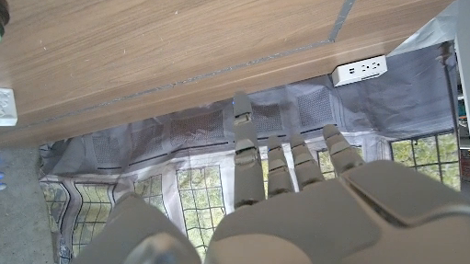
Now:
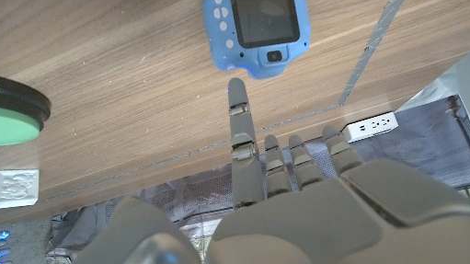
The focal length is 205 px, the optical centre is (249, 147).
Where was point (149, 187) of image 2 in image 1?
[135, 121]
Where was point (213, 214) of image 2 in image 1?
[200, 149]
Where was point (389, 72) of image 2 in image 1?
[384, 4]
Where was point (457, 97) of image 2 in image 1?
[451, 42]
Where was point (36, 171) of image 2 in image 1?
[9, 90]
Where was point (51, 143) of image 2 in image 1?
[19, 57]
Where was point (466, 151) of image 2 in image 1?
[445, 99]
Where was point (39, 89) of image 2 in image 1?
out of view
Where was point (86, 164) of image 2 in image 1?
[64, 87]
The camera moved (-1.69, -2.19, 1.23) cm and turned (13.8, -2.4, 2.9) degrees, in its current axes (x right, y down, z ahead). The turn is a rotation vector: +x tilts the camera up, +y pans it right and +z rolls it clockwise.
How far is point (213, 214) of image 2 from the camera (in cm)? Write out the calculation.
Same point in image 1: (200, 149)
Lens distortion: small, but non-square pixels can throw off triangulation
Depth by eye ≈ 69.3 cm
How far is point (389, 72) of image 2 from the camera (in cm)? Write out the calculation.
Same point in image 1: (384, 4)
Lens distortion: small, but non-square pixels can throw off triangulation
Depth by eye ≈ 36.5 cm
